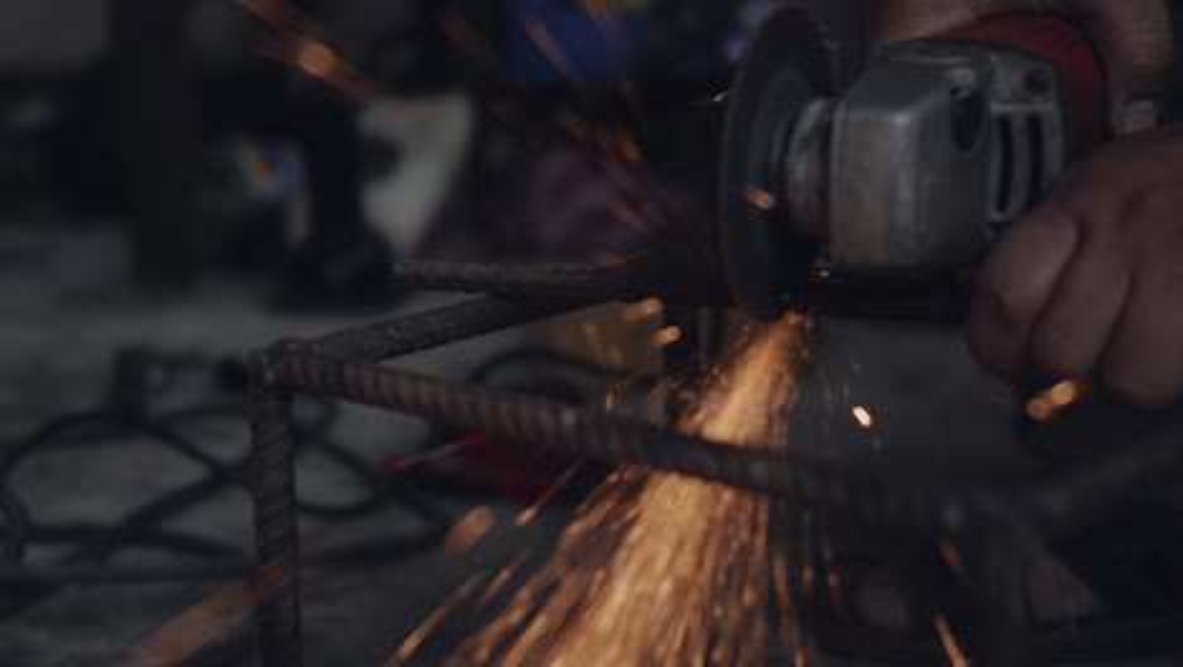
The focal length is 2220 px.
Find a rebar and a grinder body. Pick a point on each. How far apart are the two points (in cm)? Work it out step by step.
Rebar: pixel (633, 440), depth ~ 64.4 cm
Grinder body: pixel (898, 152), depth ~ 71.9 cm
Offset across the image ~ 12.5 cm
Depth offset = 71.9 - 64.4 = 7.5 cm
Distance = sqrt(offset across the image**2 + depth offset**2) = sqrt(12.5**2 + 7.5**2) = 14.6 cm
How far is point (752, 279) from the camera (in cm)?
75.8
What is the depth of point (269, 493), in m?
0.732
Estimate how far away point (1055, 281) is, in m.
0.707
